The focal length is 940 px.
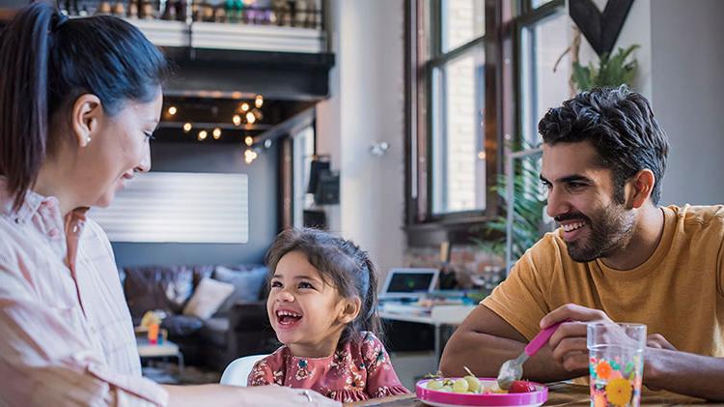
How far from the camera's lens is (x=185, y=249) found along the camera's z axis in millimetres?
10727

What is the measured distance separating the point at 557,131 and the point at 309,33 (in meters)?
6.41

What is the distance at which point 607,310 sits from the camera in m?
2.05

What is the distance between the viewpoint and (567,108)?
6.75 ft

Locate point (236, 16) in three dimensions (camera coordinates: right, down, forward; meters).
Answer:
(-1.14, -1.69, 8.55)

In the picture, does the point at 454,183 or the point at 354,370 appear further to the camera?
the point at 454,183

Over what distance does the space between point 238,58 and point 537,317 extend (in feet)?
20.0

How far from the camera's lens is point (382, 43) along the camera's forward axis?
26.6ft

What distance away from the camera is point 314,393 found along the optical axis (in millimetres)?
1319

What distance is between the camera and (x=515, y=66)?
6.39 m

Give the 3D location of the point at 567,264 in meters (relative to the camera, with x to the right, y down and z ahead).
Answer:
(0.47, 0.14, 2.14)

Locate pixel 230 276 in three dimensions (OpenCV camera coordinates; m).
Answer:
(-1.40, 0.78, 10.01)

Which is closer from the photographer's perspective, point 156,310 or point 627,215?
point 627,215

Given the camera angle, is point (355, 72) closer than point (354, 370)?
No

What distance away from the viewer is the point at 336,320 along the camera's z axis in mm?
2133

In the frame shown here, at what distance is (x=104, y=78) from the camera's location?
1.15 metres

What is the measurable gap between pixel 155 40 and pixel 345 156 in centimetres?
183

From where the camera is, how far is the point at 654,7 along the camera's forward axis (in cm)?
423

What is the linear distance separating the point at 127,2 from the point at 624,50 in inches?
211

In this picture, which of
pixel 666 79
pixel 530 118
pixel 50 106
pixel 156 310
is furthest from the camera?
pixel 156 310

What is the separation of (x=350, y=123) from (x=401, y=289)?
1.90 meters

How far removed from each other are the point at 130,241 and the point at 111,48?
974cm

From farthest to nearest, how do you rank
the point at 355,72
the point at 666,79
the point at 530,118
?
the point at 355,72
the point at 530,118
the point at 666,79
